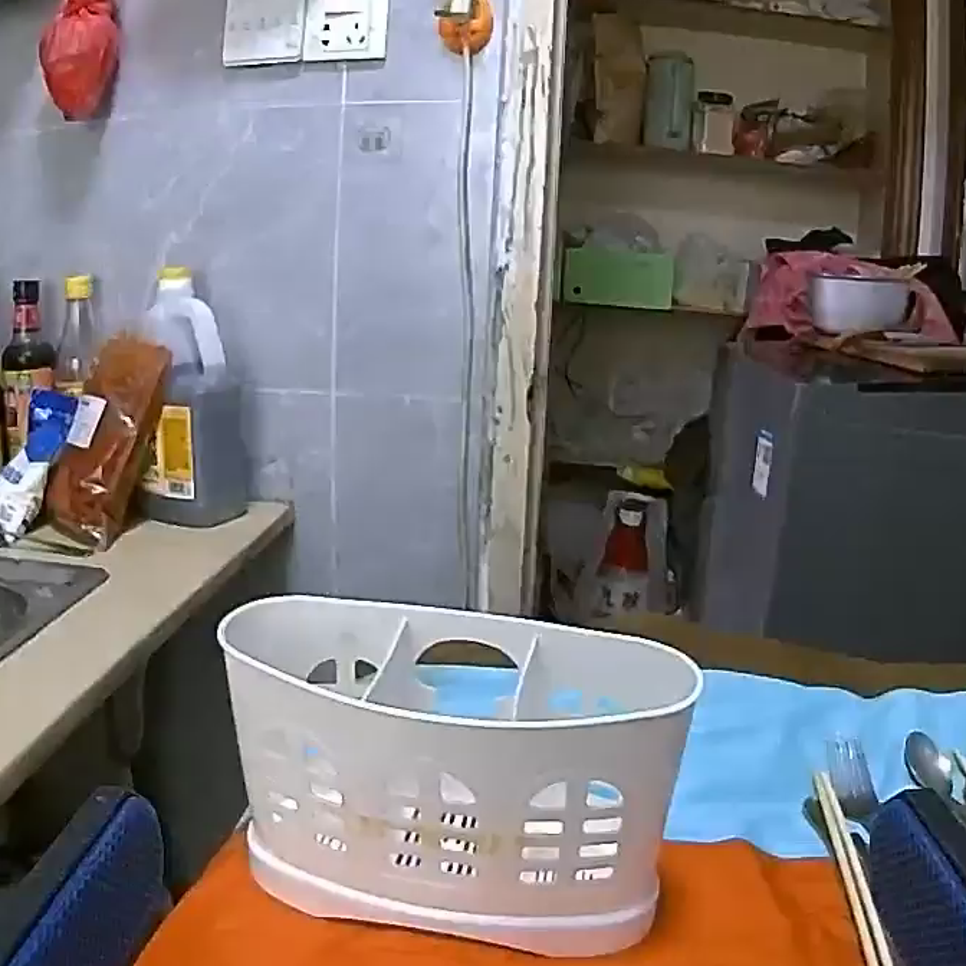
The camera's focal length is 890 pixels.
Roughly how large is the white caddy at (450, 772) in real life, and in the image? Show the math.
Actual size: about 17.5 cm
Edge pixels: (237, 737), (669, 809)
Size in the image = sqrt((669 - 237)^2 + (809 - 737)^2) = 438 px
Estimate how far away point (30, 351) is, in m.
0.84
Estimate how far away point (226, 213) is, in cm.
82.4
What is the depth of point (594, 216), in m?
2.04
